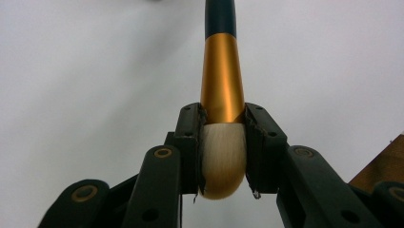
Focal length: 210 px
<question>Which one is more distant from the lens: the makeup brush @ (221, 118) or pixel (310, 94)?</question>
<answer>Pixel (310, 94).</answer>
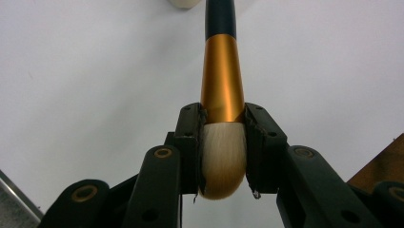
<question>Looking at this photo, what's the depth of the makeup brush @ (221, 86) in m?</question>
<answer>Maybe 0.099 meters.</answer>
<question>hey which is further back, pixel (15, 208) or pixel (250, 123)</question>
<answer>Pixel (15, 208) is more distant.</answer>
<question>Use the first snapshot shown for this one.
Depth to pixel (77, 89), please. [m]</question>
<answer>0.223 meters, roughly.</answer>
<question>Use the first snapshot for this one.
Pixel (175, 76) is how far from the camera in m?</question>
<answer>I'd say 0.225 meters.</answer>
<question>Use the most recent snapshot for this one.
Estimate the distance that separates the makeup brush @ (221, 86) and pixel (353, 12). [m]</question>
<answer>Best guess: 0.256 meters.</answer>
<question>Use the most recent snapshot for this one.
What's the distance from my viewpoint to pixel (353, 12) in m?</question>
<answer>Close to 0.248 meters.</answer>
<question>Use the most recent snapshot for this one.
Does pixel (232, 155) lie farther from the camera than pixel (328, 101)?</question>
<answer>nope</answer>
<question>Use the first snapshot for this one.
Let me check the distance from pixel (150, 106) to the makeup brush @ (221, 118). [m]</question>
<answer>Best guess: 0.148 meters.</answer>
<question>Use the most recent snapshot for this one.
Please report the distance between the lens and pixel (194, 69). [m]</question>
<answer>Somewhere near 0.255 meters.</answer>
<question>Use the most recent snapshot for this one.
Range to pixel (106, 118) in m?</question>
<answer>About 0.260 meters.</answer>
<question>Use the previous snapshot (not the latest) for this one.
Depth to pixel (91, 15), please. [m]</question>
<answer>0.219 meters from the camera.</answer>
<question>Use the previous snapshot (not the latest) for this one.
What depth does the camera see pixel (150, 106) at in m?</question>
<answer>Maybe 0.226 meters.</answer>
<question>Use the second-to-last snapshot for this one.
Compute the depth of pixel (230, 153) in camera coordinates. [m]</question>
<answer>Roughly 0.084 meters from the viewpoint.</answer>
